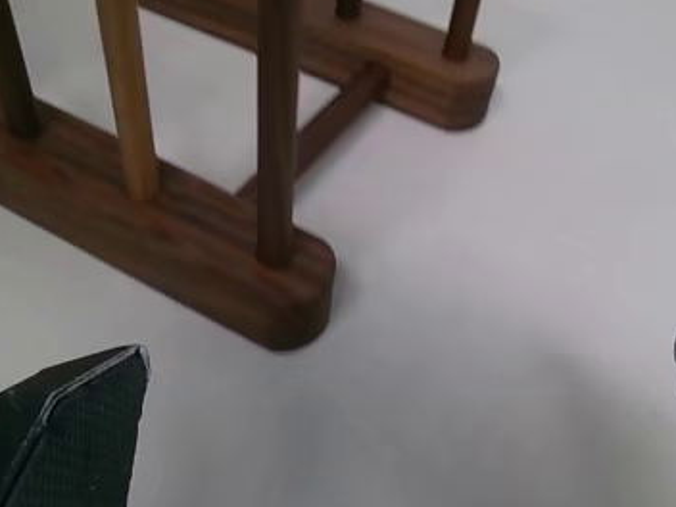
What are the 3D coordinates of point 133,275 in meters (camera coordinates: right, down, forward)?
(-0.047, 0.005, 0.175)

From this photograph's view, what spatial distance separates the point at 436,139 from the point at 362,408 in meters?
0.096

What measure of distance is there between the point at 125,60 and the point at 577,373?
0.114 m

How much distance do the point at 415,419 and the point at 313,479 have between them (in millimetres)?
25

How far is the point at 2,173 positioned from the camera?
18.1cm

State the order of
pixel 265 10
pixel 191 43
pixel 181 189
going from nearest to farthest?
pixel 265 10, pixel 181 189, pixel 191 43

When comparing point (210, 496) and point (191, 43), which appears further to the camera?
point (191, 43)

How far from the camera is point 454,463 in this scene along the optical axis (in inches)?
5.78

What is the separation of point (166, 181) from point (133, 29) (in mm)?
40

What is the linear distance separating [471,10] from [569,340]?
3.98 inches

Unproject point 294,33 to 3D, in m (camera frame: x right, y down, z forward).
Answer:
(-0.007, -0.037, 0.131)

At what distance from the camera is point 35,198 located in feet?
0.590

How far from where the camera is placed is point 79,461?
77mm

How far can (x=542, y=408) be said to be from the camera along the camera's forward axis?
6.17 inches

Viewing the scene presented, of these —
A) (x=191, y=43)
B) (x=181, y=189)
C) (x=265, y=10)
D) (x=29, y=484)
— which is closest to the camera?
(x=29, y=484)

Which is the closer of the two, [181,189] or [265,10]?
[265,10]

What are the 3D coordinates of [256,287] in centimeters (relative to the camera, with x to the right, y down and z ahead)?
(-1.7, 0.7, 15.8)

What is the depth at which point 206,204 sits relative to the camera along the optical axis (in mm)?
174

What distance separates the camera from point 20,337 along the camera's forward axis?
0.162 metres

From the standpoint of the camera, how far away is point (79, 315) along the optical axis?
16.7cm

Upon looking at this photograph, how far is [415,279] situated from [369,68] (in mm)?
77

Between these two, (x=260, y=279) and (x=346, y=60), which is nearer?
(x=260, y=279)

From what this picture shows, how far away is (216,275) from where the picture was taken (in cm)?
16.1
